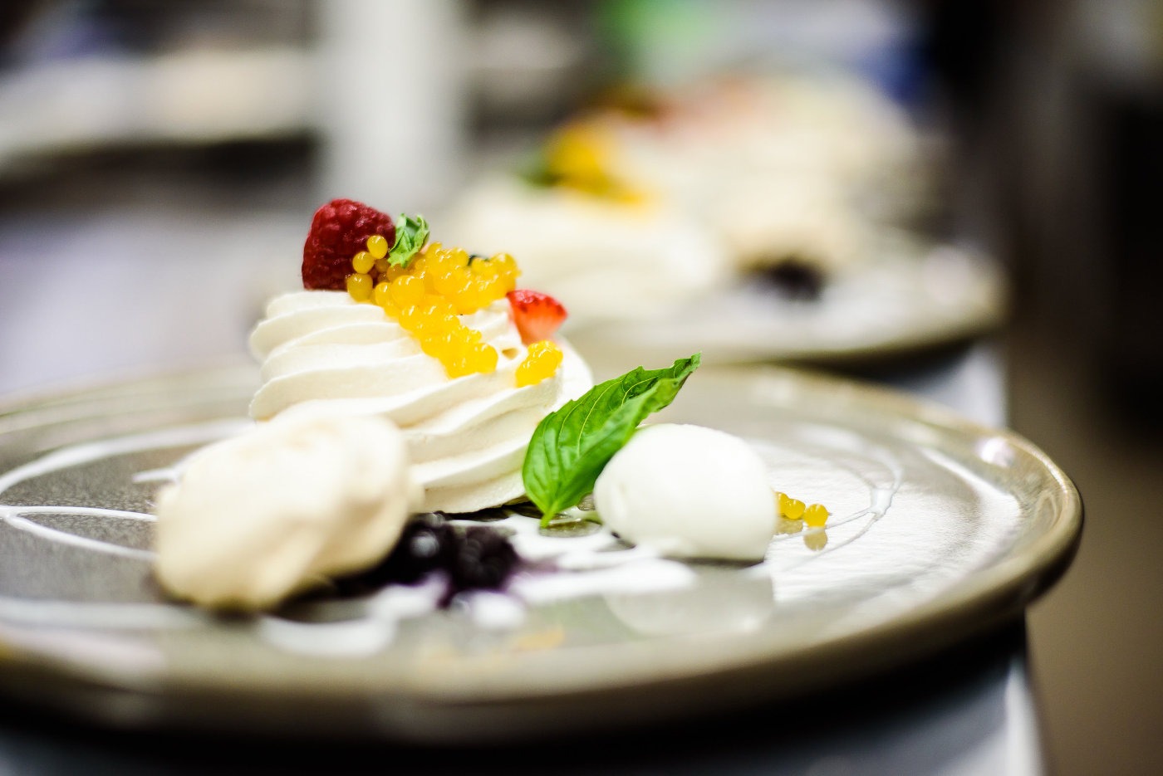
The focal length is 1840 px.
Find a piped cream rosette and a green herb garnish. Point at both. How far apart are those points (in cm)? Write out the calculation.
Piped cream rosette: pixel (410, 390), depth ≈ 39.5 cm
Green herb garnish: pixel (593, 435), depth ≈ 38.4 cm
Gap in the image plane ≈ 4.0 cm
Depth gap = 39.5 - 38.4 = 1.1 cm
Total distance = √(gap in the image plane² + depth gap²) = √(4.0² + 1.1²) = 4.1 cm
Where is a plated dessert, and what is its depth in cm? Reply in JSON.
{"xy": [439, 436], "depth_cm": 39.1}
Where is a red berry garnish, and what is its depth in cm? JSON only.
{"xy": [340, 241], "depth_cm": 40.3}
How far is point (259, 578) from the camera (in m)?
0.327
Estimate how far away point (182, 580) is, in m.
0.330
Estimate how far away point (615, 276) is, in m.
0.684
